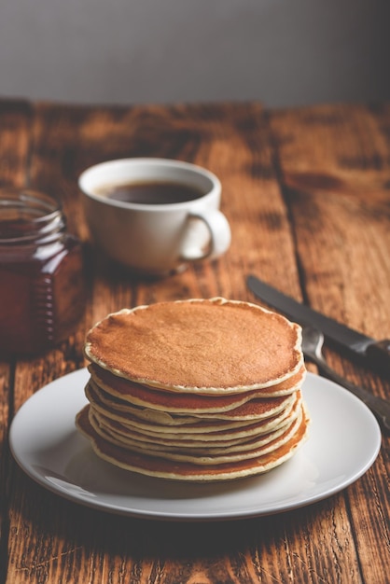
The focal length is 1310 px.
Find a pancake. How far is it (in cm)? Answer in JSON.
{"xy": [190, 467], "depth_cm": 70.1}
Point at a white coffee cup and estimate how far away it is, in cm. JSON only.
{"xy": [157, 219], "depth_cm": 99.4}
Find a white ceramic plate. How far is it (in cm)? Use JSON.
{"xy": [184, 501], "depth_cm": 69.0}
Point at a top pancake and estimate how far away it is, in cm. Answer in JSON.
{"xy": [197, 346], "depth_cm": 72.4}
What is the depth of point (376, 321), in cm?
95.9
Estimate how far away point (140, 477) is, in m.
0.715
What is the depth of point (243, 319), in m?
0.758
